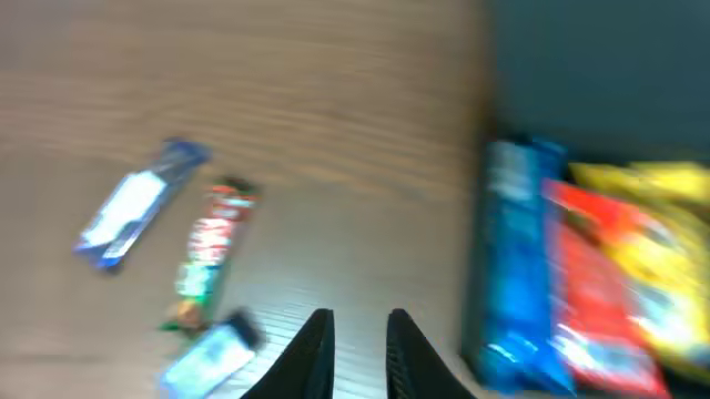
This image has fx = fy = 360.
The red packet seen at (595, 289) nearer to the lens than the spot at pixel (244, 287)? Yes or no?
Yes.
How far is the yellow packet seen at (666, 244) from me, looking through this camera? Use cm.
26.1
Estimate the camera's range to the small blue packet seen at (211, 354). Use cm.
29.8
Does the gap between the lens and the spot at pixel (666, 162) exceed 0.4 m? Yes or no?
No.
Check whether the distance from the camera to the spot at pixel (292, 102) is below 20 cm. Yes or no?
No.
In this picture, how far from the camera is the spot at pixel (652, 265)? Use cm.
25.8
